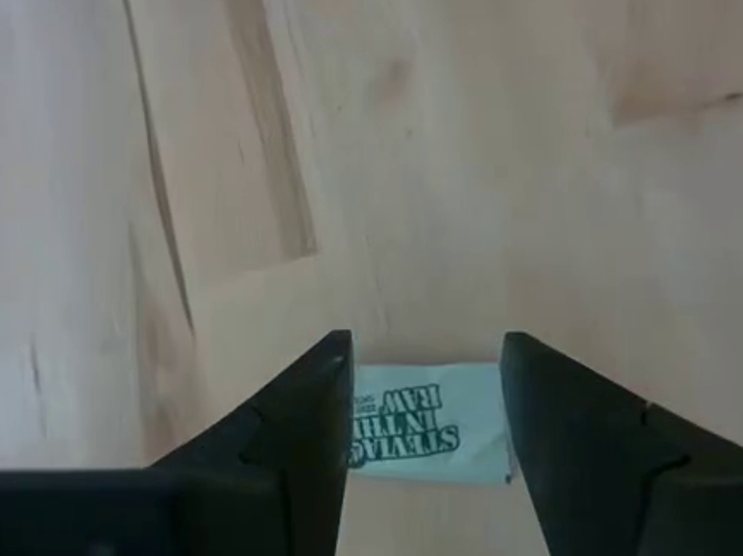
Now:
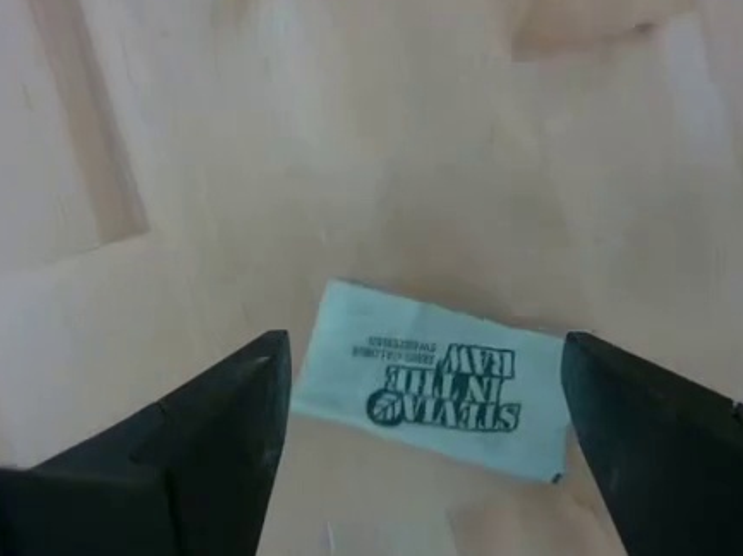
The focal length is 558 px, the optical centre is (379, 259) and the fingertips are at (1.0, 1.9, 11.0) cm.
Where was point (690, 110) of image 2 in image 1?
out of view
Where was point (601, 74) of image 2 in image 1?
[694, 140]
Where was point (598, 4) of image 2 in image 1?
[691, 77]
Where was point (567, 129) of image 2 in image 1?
[661, 185]
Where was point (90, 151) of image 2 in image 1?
[280, 191]
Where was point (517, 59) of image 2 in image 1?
[617, 126]
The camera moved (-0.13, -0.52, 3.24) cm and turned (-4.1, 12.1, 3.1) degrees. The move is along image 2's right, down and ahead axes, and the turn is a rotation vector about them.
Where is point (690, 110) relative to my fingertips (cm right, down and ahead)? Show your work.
In image 1: out of view, so can't triangulate
Depth: about 12.4 cm
Right of the camera = (x - centre x) * depth / focal length = (690 - 379) * 12.4 / 558 = 6.9 cm
Down from the camera = (y - centre y) * depth / focal length = (110 - 259) * 12.4 / 558 = -3.3 cm
From the fingertips = (right, down, depth) - fingertips = (6.9, -3.3, 12.4) - (1.0, 1.9, 11.0) = (5.9, -5.2, 1.4) cm
Between the fingers? no
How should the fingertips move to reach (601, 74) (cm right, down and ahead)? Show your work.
In image 1: (694, 140)
Lens distortion: small
With the camera's turn undone = (694, 140) rotated by (4.1, -12.1, -3.1) degrees = (550, 97)
Disparity in x = 550 - 601 = -51 px
Pixels from centre = 550 - 379 = 171 px
Depth = (focal length * move right - pixels from centre * move ahead) / disparity = (558 * (-0.13) - 171 * 3.24) / (-51) = (-72.54 - 554.04) / (-51) = -626.58 / (-51) = 12.3 cm
Right of the camera = (x - centre x) * depth / focal length = (601 - 379) * 12.3 / 558 = 4.9 cm
Down from the camera = (y - centre y) * depth / focal length = (74 - 259) * 12.3 / 558 = -4.1 cm
From the fingertips = (right, down, depth) - fingertips = (4.9, -4.1, 12.3) - (1.0, 1.9, 11.0) = (3.9, -6.0, 1.3) cm
Between the fingers? no
